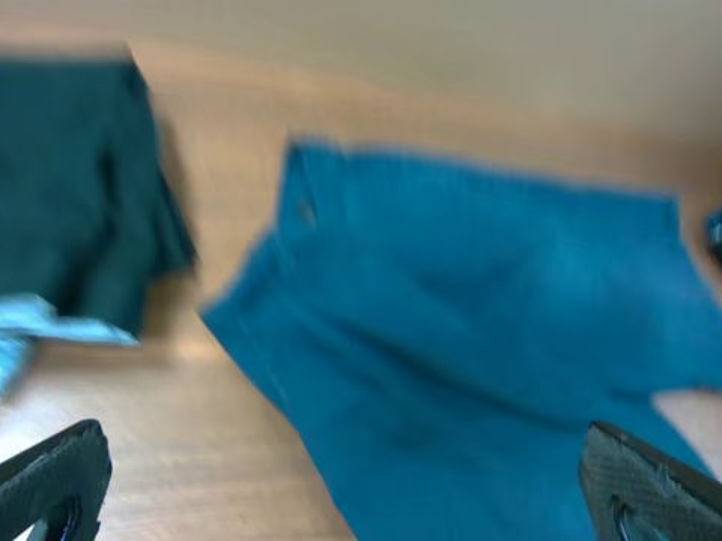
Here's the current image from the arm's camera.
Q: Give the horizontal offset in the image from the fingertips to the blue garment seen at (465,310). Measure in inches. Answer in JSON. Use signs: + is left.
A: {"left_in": -4.1}
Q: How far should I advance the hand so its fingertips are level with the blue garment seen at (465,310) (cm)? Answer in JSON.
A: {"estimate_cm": 30.0}
